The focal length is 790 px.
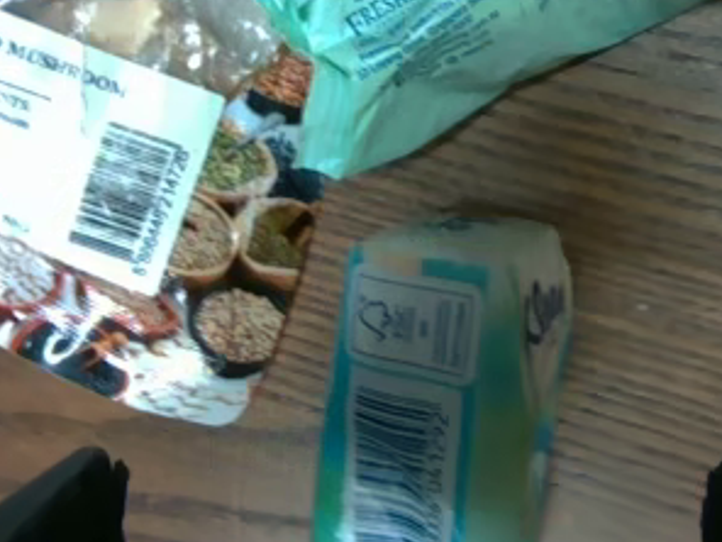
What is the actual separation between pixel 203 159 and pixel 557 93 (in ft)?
0.218

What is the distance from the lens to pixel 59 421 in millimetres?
186

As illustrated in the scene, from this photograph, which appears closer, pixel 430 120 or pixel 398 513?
pixel 398 513

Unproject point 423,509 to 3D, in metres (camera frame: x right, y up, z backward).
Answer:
(0.009, -0.031, -0.107)

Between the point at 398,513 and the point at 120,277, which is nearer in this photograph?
the point at 398,513

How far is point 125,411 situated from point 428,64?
10.7 centimetres

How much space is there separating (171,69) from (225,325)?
49 millimetres

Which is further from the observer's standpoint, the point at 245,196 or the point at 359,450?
the point at 245,196

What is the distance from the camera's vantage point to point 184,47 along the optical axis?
142 mm

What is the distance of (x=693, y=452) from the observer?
14.7 cm

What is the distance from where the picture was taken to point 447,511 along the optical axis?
0.349 ft

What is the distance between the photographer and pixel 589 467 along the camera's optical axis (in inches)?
6.03

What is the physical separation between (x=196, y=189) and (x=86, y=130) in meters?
0.021

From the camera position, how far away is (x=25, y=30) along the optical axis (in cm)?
13.5

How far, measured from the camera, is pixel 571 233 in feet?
0.485

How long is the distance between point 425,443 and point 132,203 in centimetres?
7.2

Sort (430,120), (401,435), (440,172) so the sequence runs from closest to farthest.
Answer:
(401,435), (430,120), (440,172)

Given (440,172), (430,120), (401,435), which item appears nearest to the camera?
(401,435)

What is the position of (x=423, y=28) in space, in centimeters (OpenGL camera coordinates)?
(0.9, 3.6, -11.5)

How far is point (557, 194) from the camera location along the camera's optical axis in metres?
0.147

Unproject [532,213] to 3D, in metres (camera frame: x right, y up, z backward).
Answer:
(0.033, 0.011, -0.149)

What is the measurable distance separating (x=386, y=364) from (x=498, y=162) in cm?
6.1

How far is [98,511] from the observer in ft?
0.308
